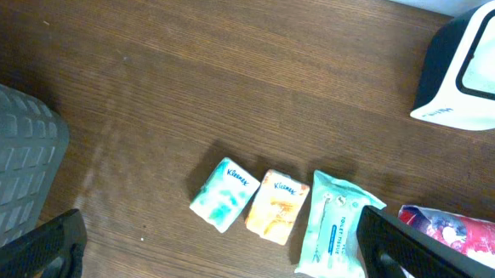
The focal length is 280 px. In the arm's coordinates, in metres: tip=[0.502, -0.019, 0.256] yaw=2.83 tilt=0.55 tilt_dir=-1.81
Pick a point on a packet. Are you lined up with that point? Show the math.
Packet: at (231, 185)
Where the gripper would land: (231, 172)
Offset right in the picture ≈ 0.000 m
Offset up in the picture ≈ -0.015 m
Picture right, in the arm's axes = (cos(yaw), sin(yaw)) = (cos(2.83), sin(2.83)) = (-0.952, 0.307)
Picture up, in the arm's axes = (-sin(yaw), cos(yaw)) = (-0.307, -0.952)
Move = offset right · picture right + offset up · picture up = 0.000 · (-0.952, 0.307) + (-0.015) · (-0.307, -0.952) = (0.005, 0.014) m
New position = tip + move = (0.502, -0.019) + (0.005, 0.014) = (0.507, -0.005) m
Length of the move = √(0.005² + 0.014²) = 0.015 m
Lined up (within 0.02 m)? 0.015 < 0.02, so yes
